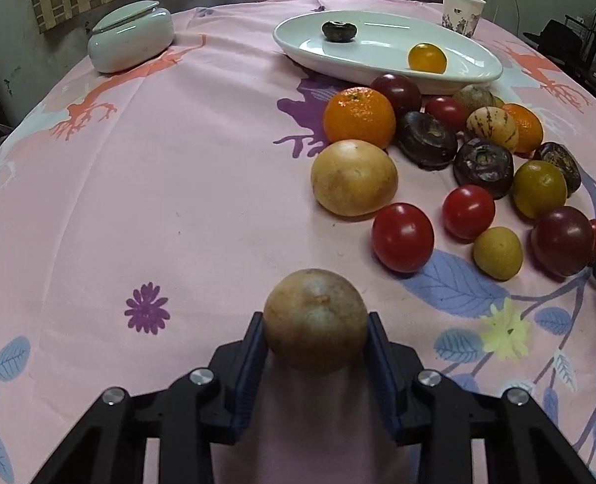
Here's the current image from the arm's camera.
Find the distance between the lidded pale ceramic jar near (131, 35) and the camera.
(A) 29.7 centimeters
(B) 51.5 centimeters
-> (A)
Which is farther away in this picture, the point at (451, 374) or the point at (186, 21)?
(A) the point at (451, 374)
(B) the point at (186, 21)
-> (B)
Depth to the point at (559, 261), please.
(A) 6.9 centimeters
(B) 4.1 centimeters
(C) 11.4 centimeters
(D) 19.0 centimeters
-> (C)
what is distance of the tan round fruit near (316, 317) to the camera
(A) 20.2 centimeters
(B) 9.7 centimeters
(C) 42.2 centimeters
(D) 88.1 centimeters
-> (B)
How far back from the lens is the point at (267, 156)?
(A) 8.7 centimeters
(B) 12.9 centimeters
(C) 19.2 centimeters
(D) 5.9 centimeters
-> (C)
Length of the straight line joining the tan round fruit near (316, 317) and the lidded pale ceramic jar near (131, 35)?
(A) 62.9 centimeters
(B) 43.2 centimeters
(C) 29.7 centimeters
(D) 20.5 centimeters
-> (B)
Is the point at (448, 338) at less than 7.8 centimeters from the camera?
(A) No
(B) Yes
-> (A)
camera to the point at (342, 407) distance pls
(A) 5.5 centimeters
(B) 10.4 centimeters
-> (B)
